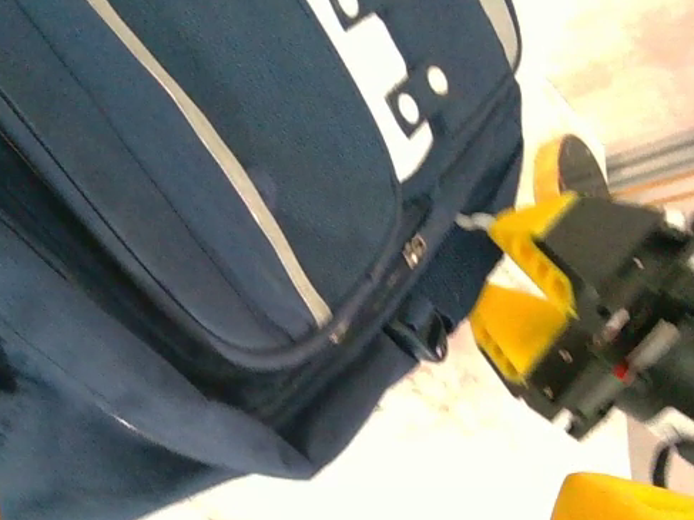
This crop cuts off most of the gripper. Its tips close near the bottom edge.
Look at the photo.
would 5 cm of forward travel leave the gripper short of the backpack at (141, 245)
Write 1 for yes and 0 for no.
1
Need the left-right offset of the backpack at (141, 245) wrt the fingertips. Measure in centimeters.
left by 3.8 cm
